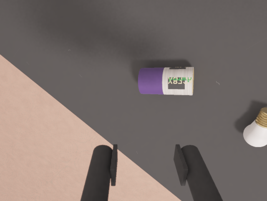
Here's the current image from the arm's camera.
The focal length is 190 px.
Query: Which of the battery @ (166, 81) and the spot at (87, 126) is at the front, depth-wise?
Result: the battery @ (166, 81)
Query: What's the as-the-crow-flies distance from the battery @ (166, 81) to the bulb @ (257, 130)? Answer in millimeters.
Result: 97 mm
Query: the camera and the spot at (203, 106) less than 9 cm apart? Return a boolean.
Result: false
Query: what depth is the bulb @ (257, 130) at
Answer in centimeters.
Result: 17.4 cm
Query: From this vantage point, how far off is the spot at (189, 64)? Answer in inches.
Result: 7.1 in
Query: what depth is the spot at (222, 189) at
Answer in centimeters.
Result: 25.2 cm
